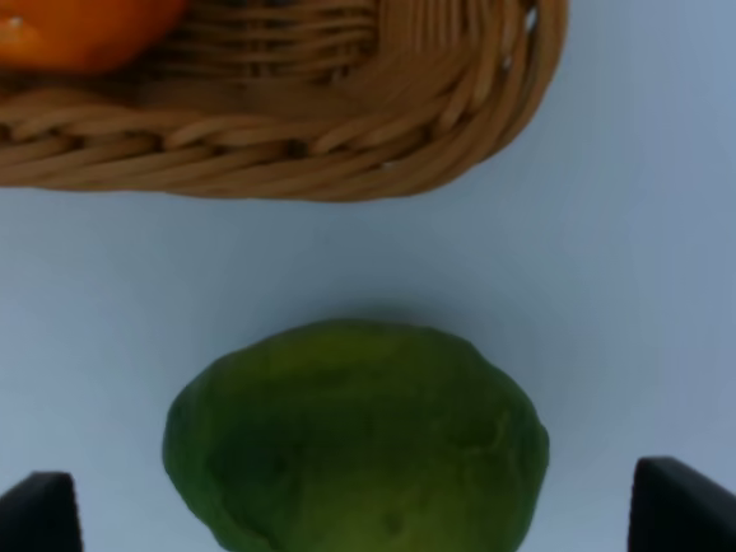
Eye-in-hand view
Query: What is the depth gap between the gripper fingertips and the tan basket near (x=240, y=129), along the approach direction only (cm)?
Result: About 3.9cm.
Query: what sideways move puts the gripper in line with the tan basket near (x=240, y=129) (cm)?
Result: 2.0cm left.
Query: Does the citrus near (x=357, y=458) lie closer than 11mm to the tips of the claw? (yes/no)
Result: No.
